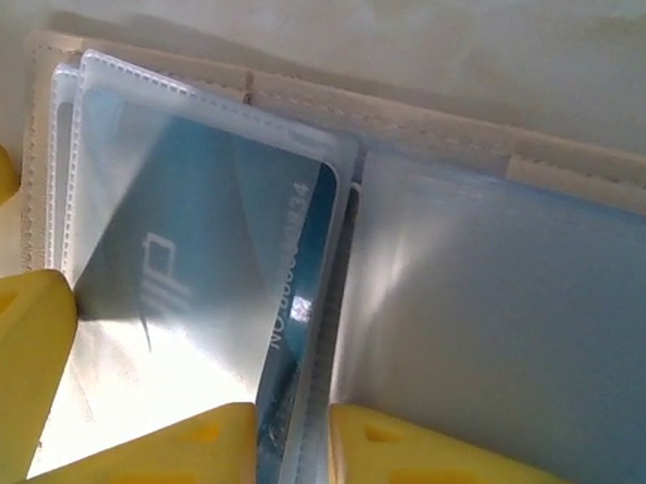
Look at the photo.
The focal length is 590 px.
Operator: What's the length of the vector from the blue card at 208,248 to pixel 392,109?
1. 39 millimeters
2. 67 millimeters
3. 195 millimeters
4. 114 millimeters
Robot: 1
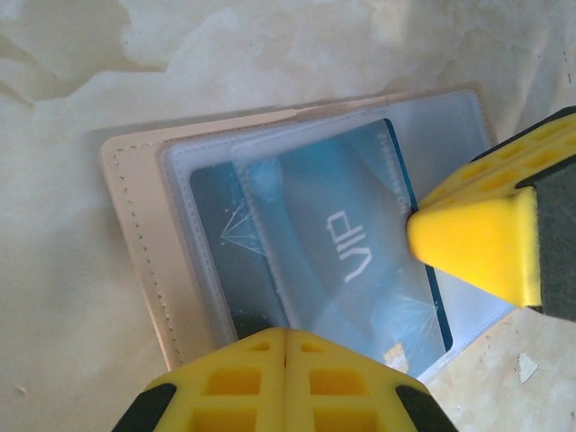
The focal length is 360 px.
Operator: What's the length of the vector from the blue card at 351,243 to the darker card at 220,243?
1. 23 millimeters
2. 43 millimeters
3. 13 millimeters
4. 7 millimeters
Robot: 2
